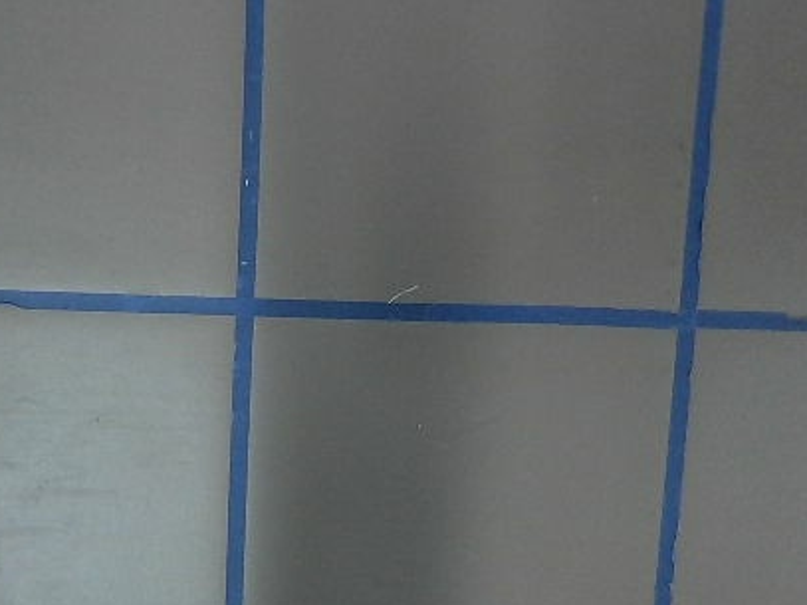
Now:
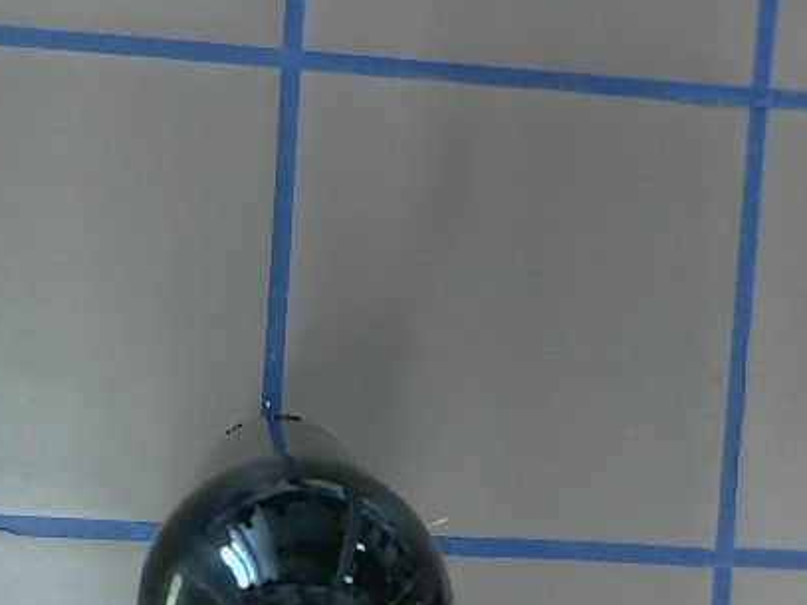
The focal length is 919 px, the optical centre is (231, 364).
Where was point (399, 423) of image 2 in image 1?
[371, 197]
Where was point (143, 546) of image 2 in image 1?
[136, 317]
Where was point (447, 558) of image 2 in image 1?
[418, 323]
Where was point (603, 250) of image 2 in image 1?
[570, 22]
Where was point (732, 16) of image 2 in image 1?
out of view
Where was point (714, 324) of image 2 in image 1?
[681, 91]
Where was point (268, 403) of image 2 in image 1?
[247, 181]
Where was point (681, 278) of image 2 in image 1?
[647, 47]
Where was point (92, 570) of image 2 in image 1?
[91, 339]
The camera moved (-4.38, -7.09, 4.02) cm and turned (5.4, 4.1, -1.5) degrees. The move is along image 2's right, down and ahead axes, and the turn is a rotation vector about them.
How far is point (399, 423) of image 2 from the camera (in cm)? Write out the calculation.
In image 1: (371, 197)
Lens distortion: small
Corrected for the turn = (371, 197) rotated by (-5.4, -4.1, 1.5) degrees = (306, 289)
Shift in y = 289 - 423 = -134 px
Pixels from centre = 289 - 364 = -75 px
Depth = (focal length * move down - pixels from centre * move ahead) / shift = (919 * (-7.09) - (-75) * 4.02) / (-134) = (-6515.71 - (-301.5)) / (-134) = -6214.21 / (-134) = 46.4 cm
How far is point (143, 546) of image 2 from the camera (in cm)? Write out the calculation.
In image 1: (136, 317)
Lens distortion: small
Corrected for the turn = (136, 317) rotated by (-5.4, -4.1, 1.5) degrees = (69, 400)
Shift in y = 400 - 546 = -146 px
Pixels from centre = 400 - 364 = 36 px
Depth = (focal length * move down - pixels from centre * move ahead) / shift = (919 * (-7.09) - 36 * 4.02) / (-146) = (-6515.71 - 144.72) / (-146) = -6660.43 / (-146) = 45.6 cm
